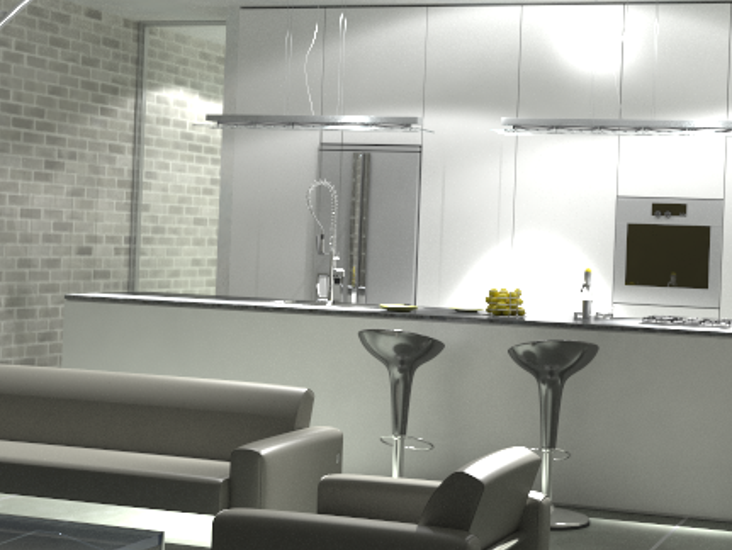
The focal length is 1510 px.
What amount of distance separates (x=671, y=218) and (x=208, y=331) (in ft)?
10.1

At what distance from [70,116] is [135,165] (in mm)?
938

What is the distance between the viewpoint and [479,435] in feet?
26.7

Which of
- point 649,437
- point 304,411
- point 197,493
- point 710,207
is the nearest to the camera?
point 197,493

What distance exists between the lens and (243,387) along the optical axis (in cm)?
685

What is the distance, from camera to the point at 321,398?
27.9ft

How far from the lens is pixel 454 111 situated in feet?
33.4

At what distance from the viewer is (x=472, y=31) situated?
10.1m

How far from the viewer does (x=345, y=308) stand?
8.68 meters

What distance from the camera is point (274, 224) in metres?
10.7

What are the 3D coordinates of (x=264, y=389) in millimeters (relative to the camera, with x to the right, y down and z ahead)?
(-452, 512, 6818)

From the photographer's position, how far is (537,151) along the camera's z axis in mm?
9963

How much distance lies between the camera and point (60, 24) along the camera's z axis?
428 inches

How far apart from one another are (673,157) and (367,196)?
212 cm

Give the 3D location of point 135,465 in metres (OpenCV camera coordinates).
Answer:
(-0.94, 0.78, 6.27)

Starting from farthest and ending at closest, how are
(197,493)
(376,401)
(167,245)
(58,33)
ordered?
(167,245)
(58,33)
(376,401)
(197,493)

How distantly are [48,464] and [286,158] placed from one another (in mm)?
4654

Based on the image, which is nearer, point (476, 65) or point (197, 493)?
point (197, 493)

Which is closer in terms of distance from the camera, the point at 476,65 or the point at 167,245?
the point at 476,65

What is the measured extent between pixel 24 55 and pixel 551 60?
361 centimetres

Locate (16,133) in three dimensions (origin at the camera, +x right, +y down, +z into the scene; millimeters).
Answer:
(-2379, -972, 10455)

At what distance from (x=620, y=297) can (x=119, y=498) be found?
14.7 ft

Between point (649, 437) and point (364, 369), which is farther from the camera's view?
point (364, 369)
